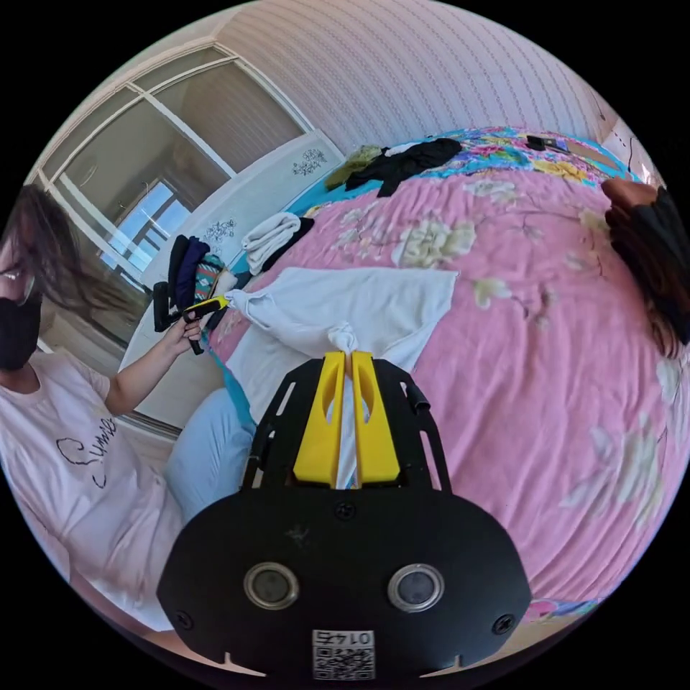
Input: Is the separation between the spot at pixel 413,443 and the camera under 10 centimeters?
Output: Yes.
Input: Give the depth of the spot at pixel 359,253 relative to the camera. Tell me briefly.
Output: Its depth is about 46.1 centimeters.
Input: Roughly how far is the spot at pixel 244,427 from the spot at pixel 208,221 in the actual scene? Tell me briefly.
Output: Approximately 133.7 centimeters.
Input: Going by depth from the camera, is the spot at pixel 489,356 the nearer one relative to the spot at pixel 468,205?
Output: Yes.
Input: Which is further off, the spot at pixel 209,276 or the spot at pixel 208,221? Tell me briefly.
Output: The spot at pixel 208,221.
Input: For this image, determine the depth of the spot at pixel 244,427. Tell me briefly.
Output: 49.7 centimeters, roughly.
